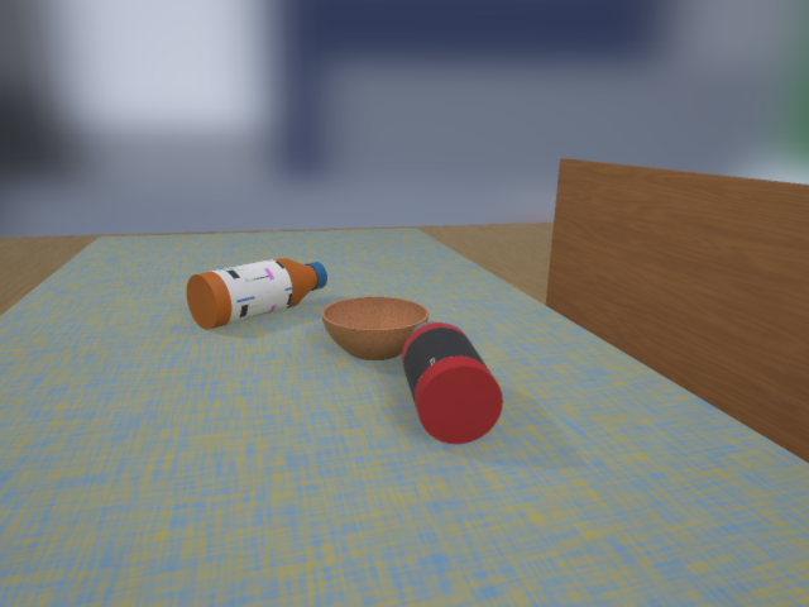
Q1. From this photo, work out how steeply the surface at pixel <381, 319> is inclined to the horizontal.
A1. 55°

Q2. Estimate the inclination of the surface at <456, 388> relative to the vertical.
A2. 0°

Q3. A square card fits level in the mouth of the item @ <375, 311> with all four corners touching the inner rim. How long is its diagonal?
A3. 9 cm

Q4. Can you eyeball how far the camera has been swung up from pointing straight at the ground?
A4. 73°

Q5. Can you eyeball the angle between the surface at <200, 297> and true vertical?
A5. 0°

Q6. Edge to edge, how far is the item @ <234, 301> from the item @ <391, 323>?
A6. 8 cm

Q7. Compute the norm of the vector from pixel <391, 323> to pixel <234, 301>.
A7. 14 cm

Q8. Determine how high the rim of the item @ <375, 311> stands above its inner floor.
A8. 3 cm

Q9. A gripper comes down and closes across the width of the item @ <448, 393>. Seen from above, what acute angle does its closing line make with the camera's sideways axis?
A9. 8°

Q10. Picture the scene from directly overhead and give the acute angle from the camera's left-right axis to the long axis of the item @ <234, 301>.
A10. 49°

